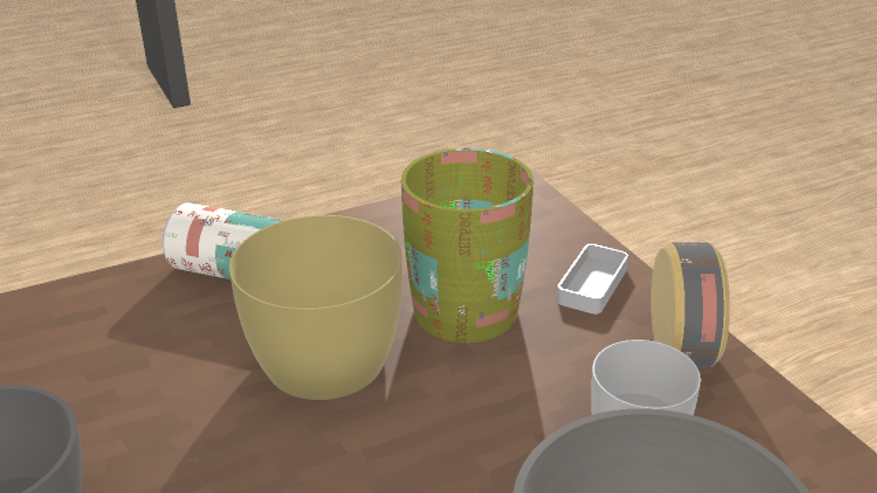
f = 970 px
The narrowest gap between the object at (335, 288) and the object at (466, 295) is 0.014 m.
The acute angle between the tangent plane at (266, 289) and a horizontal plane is 80 deg.
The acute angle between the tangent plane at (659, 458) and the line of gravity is 27 deg.
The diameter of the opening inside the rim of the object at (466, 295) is 0.085 m.
